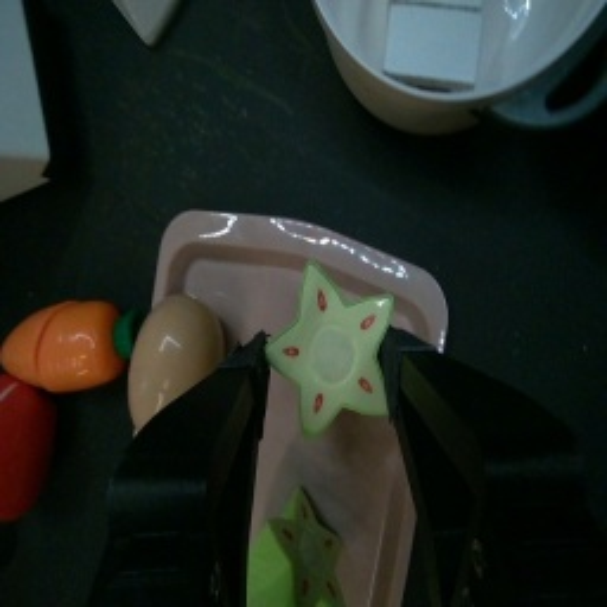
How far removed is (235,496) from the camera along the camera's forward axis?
0.108 metres

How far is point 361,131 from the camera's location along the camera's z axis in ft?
0.593

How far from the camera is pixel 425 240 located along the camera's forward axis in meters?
0.175

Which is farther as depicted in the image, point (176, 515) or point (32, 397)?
point (32, 397)

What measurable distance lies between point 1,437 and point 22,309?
0.189ft

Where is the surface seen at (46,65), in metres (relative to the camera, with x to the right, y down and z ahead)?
(-0.140, -0.096, 0.200)

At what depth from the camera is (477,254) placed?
0.562 ft

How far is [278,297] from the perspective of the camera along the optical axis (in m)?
0.186

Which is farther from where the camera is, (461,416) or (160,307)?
(160,307)

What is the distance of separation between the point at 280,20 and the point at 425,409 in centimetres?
16.3

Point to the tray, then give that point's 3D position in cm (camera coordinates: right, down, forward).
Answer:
[226,250], at (-3.9, -1.9, 18.5)

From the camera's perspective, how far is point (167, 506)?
0.230ft

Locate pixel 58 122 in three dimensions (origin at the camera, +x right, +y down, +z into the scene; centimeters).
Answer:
(-13.5, -7.3, 20.1)

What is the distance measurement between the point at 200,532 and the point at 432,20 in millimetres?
168

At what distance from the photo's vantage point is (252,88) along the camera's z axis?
191mm

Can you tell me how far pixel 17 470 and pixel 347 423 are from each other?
174mm

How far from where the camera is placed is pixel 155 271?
0.659 ft

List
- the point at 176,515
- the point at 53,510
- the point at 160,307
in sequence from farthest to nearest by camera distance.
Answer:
the point at 53,510 > the point at 160,307 > the point at 176,515
